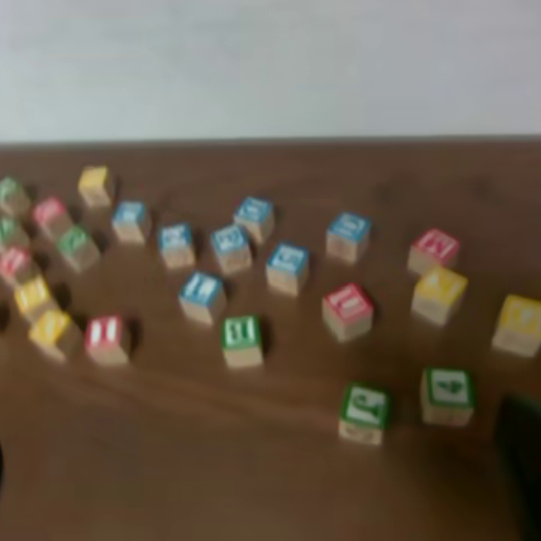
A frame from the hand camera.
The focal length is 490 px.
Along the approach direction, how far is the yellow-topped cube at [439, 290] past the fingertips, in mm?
I'd say 277 millimeters.
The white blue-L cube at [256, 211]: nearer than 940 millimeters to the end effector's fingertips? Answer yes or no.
yes
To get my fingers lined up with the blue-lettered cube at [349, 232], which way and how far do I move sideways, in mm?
Best guess: 104 millimeters right.
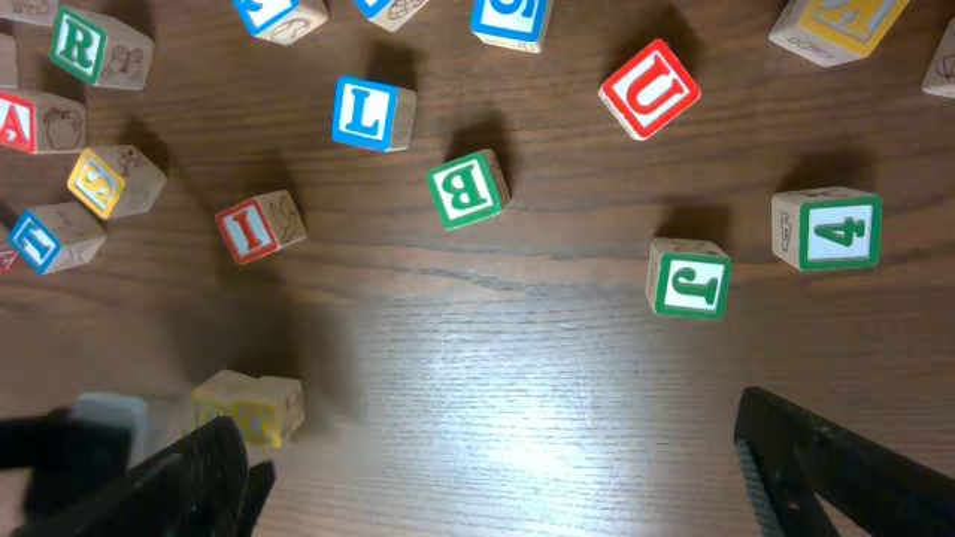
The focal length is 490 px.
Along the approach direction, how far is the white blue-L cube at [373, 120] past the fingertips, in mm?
I'd say 162 millimeters.
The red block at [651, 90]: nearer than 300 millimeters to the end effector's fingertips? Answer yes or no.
yes
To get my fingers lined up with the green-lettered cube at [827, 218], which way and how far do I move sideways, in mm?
Best guess: 146 millimeters right.
